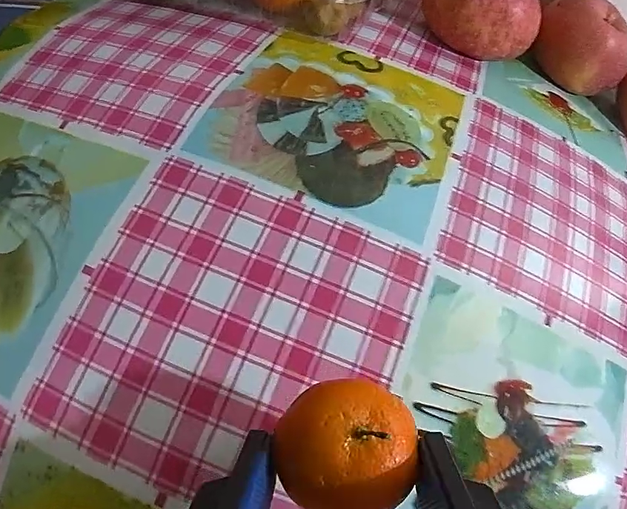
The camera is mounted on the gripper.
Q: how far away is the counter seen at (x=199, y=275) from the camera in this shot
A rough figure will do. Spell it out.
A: seventeen centimetres
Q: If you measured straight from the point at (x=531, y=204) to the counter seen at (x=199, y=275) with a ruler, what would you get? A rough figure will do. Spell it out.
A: sixteen centimetres
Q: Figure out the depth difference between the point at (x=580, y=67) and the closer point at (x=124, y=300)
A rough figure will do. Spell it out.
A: ten centimetres
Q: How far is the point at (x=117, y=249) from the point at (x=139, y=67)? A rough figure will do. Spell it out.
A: eleven centimetres
